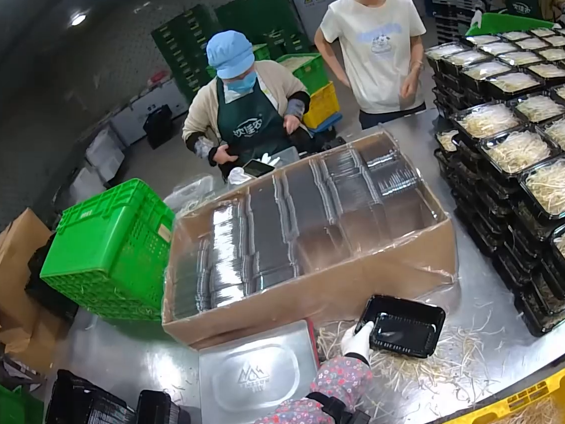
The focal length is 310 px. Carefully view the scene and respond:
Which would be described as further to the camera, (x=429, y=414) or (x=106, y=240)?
(x=106, y=240)

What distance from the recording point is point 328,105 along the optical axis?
2914mm

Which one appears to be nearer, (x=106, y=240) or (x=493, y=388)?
(x=493, y=388)

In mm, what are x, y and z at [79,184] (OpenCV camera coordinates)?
(-2739, -387, 3454)

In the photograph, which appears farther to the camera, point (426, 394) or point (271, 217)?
point (271, 217)

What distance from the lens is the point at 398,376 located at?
22.49 inches

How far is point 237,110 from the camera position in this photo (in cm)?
126.1

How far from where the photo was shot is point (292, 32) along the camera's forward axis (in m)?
5.05

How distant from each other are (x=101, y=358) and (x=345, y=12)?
5.547 ft

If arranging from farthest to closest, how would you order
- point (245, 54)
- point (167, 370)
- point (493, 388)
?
point (245, 54) > point (167, 370) > point (493, 388)

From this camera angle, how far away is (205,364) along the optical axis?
26.44 inches

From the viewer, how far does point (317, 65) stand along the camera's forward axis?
247.3 centimetres

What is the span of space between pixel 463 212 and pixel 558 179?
364 mm

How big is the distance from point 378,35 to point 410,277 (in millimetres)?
987

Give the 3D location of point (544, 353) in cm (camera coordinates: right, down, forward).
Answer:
(57.3, 31.4, 44.0)

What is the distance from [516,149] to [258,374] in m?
0.74

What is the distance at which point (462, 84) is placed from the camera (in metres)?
0.85

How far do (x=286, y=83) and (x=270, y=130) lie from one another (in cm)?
25.0

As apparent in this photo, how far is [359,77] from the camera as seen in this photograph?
4.084 ft

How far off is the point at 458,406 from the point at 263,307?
19.33 inches

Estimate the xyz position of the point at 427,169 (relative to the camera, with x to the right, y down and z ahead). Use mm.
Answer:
(517, -157, 1010)

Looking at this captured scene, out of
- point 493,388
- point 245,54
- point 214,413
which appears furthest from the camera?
point 245,54

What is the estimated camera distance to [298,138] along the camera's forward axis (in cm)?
136.7
